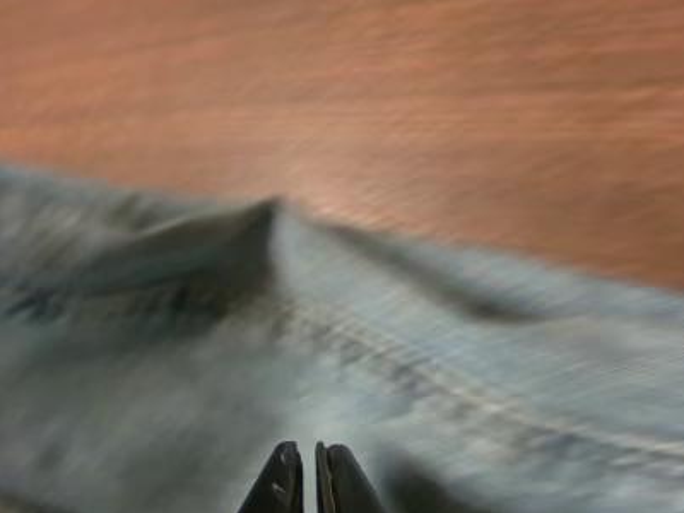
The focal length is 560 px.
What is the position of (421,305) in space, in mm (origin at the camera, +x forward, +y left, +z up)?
(128, -18, -11)

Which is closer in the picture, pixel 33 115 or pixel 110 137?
pixel 110 137

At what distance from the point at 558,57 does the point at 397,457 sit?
9.5 centimetres

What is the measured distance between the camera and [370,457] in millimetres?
129

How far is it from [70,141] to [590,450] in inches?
7.89

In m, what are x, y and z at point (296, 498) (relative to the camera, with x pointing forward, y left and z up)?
(0.071, 0.006, -0.031)

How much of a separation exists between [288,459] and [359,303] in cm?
5.8

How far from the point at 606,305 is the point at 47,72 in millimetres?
230

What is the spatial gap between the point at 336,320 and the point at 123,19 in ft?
0.492

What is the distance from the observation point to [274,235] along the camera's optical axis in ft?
0.500

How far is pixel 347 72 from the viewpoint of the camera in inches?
5.89

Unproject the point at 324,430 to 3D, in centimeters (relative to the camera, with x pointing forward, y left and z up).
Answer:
(13.8, 0.5, -4.3)

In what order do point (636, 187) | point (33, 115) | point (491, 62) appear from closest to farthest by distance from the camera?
point (636, 187) < point (491, 62) < point (33, 115)

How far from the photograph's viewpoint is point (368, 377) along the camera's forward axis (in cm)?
13.4

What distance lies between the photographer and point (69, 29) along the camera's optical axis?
0.744 ft

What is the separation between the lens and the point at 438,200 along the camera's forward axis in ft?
0.424

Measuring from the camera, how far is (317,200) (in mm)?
146

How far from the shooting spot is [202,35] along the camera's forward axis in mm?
183

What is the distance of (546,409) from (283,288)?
2.85 inches

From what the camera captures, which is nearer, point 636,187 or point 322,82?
point 636,187

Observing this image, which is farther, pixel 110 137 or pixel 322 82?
pixel 110 137

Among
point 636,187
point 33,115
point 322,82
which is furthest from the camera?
point 33,115

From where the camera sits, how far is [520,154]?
122 mm
